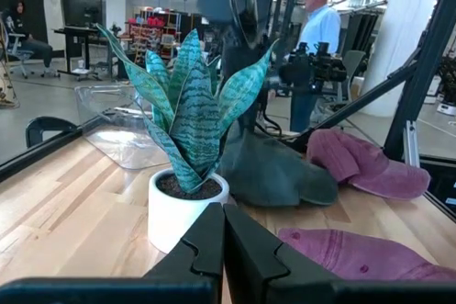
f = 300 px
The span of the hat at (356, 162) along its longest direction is 243 millimetres.
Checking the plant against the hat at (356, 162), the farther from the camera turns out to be the hat.
